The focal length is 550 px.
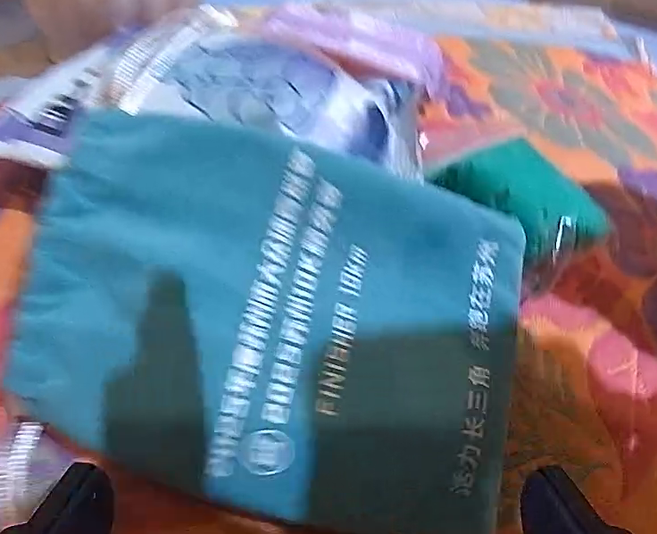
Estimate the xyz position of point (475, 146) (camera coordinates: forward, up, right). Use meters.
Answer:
(0.217, 0.050, 0.060)

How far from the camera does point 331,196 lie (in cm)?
13.0

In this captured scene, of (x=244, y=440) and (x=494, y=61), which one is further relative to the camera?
(x=494, y=61)

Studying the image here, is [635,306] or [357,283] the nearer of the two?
[357,283]

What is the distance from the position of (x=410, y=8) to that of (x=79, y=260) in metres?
0.268

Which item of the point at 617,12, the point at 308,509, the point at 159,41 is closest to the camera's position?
the point at 308,509

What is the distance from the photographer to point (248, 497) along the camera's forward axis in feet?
0.353

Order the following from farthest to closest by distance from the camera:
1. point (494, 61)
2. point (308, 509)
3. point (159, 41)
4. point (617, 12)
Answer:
point (617, 12), point (494, 61), point (159, 41), point (308, 509)

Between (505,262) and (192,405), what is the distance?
0.084m

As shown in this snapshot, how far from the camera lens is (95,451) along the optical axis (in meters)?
0.109

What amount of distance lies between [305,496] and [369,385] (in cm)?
2.8

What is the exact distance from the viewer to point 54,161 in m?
0.142

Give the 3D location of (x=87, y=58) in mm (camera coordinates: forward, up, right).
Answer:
(172, 76, -85)

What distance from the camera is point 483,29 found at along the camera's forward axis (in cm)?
29.8

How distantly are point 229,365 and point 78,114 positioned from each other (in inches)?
3.67

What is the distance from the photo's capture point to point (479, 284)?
5.15 inches

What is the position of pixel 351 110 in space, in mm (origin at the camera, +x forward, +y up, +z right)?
(149, 44, 6)

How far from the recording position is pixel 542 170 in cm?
17.2

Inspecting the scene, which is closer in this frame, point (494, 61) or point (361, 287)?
point (361, 287)

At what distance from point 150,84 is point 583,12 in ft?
1.156

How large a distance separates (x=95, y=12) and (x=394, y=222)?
0.150 meters

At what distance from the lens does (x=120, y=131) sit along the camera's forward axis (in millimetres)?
123

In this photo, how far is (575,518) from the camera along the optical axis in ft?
0.279
